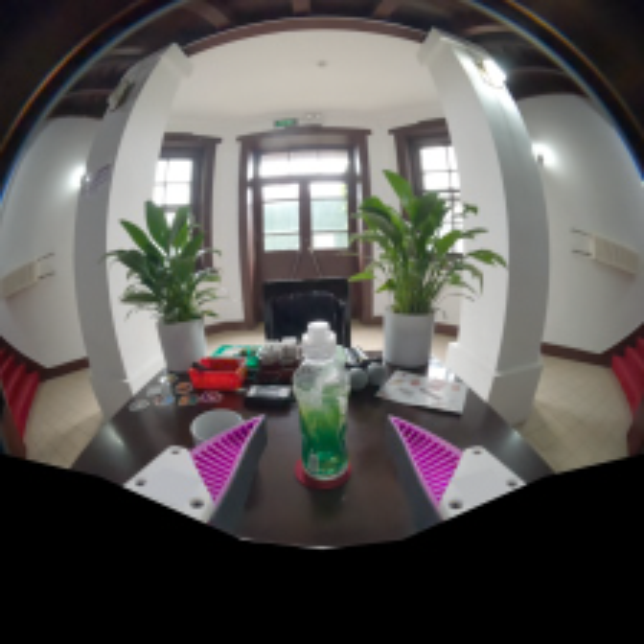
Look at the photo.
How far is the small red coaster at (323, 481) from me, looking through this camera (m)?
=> 0.295 metres
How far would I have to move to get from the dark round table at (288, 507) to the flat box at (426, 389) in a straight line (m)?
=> 0.428 metres
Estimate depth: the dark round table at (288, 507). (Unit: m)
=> 0.271 metres
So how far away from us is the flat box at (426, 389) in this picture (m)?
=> 0.562 metres
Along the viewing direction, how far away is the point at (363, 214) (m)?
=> 0.614 metres
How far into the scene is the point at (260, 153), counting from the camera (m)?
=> 3.048 metres
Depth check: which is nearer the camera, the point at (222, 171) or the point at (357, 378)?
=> The point at (357, 378)
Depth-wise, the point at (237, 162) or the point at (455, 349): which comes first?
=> The point at (455, 349)
